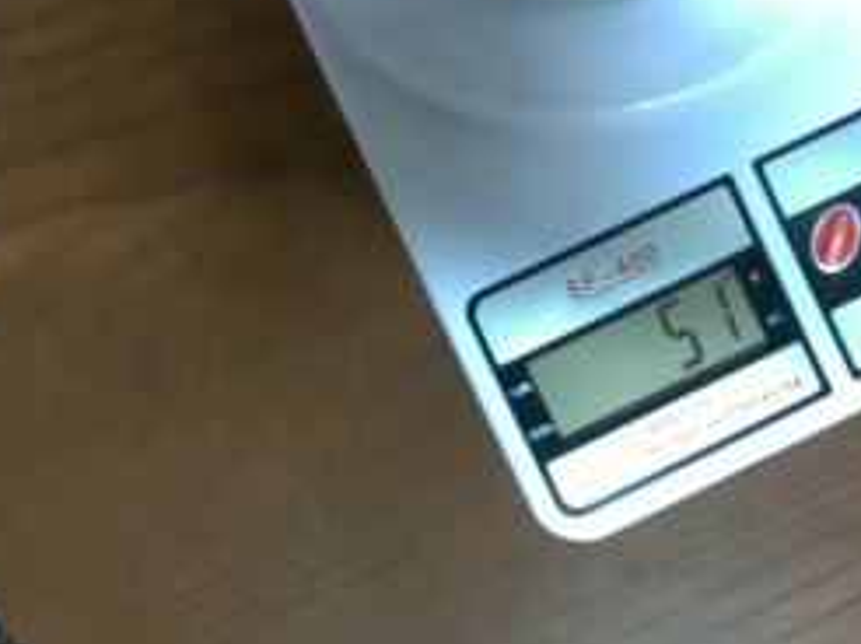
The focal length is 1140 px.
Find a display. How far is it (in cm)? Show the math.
Position in the image: (694, 327)
Endpoints: (546, 401), (748, 304)
Size in the image = √((748 - 546)² + (401 - 304)²) = 224 px
Real size ≈ 5.1 cm
Distance = focal length · real size / size in the image = 1140 · 5.1 / 224 = 26.0 cm
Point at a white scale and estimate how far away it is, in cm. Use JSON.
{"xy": [743, 190], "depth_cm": 26.0}
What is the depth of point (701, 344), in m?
0.260
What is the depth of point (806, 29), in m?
0.263
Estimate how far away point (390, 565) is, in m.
0.270
